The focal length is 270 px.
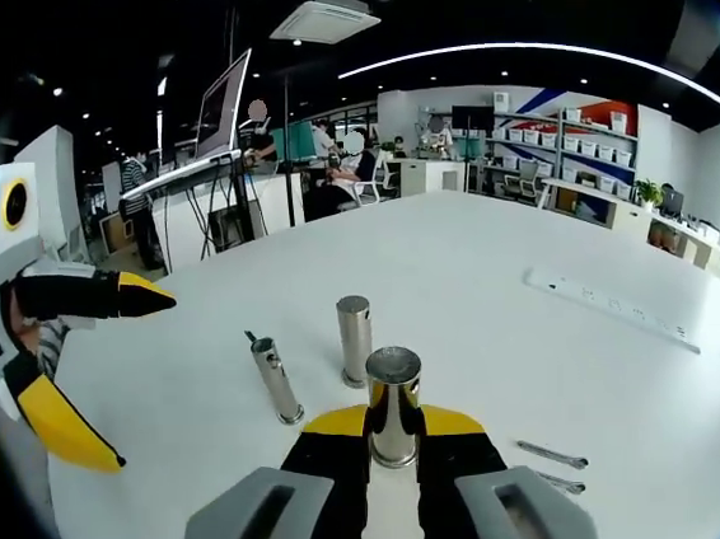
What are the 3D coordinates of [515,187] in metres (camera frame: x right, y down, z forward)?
(2.628, -1.459, 3.921)

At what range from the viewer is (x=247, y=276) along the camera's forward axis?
0.35m

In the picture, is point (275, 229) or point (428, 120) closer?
point (275, 229)

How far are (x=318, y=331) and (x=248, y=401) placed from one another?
0.09 m

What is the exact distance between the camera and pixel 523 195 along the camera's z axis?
3802mm

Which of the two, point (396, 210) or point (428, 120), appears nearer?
point (396, 210)

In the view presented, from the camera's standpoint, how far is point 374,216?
1.941ft

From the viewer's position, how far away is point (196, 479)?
0.10 meters

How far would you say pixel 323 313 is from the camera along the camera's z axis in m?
0.26

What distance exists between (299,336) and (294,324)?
1.9 cm

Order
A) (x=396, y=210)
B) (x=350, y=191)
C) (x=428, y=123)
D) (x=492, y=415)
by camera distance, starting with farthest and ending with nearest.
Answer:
(x=428, y=123)
(x=350, y=191)
(x=396, y=210)
(x=492, y=415)

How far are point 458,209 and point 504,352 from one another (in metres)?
0.55

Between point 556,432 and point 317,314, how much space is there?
0.23 metres

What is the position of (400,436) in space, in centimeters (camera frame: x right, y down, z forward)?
(1.6, 7.2, 10.0)

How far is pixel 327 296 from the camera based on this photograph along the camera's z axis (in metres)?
0.29

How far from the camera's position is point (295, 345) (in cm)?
21.8

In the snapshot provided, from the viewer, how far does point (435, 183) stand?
10.712ft

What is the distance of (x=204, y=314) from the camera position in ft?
0.87

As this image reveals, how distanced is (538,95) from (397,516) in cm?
596.3

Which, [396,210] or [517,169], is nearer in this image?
[396,210]

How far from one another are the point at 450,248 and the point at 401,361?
1.120ft

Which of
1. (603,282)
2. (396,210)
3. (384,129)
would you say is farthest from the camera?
(384,129)

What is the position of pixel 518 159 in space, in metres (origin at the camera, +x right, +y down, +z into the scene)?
(2.833, -2.077, 4.023)
